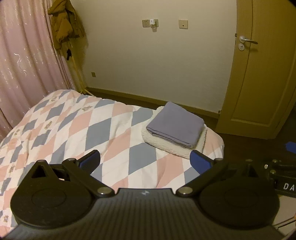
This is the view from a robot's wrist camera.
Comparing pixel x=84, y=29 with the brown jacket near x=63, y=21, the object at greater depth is pixel x=84, y=29.
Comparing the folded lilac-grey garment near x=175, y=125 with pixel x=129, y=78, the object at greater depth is pixel x=129, y=78.
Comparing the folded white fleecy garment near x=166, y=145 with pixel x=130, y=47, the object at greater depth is pixel x=130, y=47.
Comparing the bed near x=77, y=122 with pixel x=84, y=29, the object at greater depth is pixel x=84, y=29.
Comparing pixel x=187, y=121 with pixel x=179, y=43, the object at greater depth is pixel x=179, y=43.
